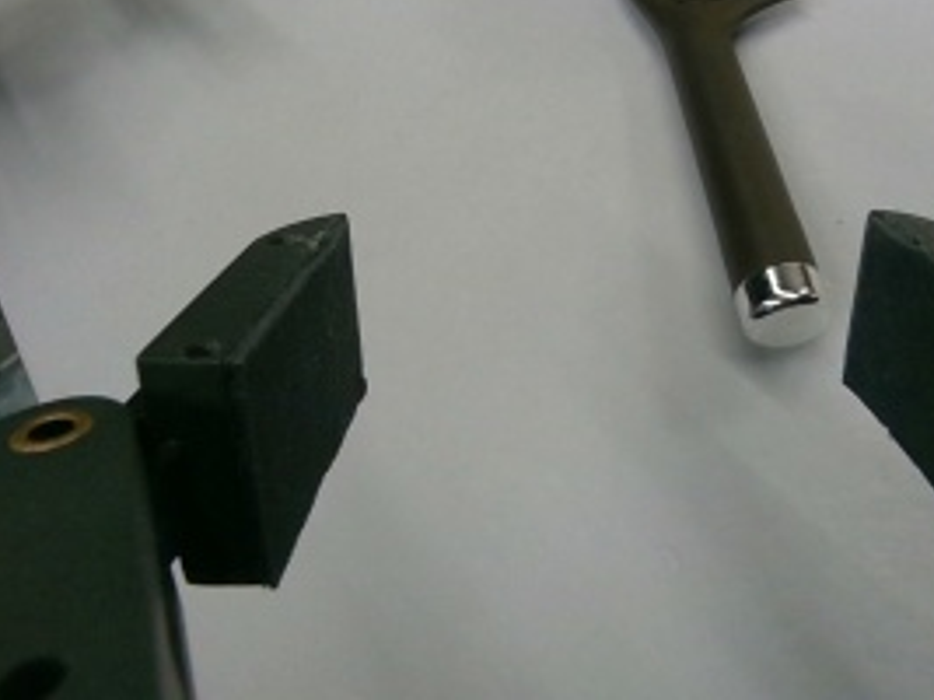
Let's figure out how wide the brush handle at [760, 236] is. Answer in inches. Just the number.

0.7

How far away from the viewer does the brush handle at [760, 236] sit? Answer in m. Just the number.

0.165

